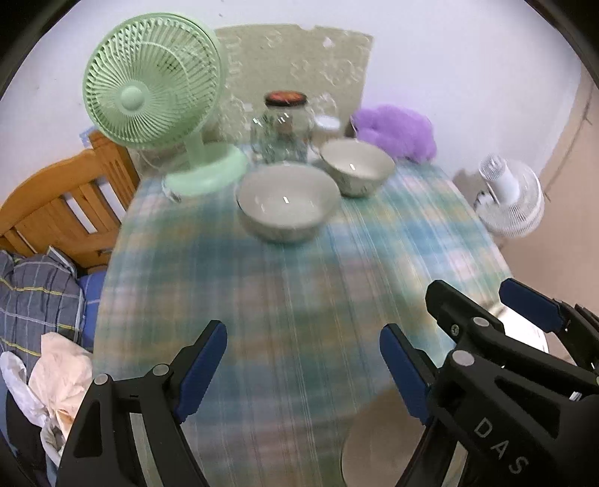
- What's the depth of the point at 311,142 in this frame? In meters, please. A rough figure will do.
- 0.46 meters
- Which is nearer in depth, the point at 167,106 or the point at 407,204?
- the point at 167,106
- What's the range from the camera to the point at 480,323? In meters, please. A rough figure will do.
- 0.07 meters
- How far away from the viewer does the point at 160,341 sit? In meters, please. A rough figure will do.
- 0.22 meters
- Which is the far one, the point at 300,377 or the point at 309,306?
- the point at 309,306
